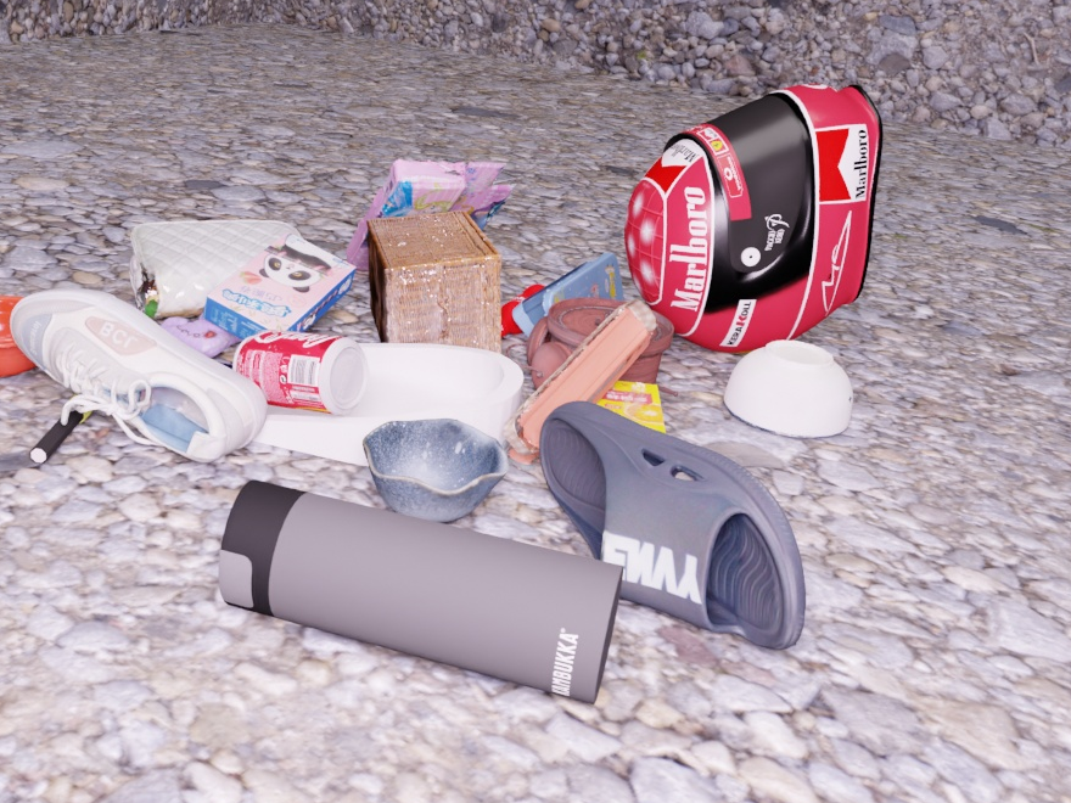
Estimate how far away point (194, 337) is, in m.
1.09
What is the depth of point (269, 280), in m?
1.10
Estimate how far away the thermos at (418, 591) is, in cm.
68.8
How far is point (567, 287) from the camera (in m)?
1.18
